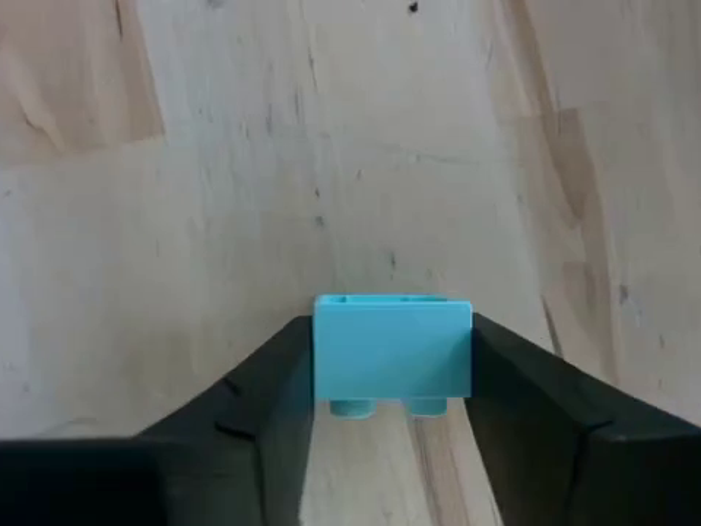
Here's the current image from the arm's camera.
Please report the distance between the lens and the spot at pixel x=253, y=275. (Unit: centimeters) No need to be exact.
Maybe 12 cm.

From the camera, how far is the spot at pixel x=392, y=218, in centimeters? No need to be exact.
13 cm.

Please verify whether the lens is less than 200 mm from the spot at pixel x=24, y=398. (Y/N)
Y

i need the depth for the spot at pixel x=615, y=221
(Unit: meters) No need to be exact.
0.13 m from the camera.

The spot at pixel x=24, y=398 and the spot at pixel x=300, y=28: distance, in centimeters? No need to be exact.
Somewhere around 12 cm.

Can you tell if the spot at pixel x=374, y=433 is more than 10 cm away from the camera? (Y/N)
Y

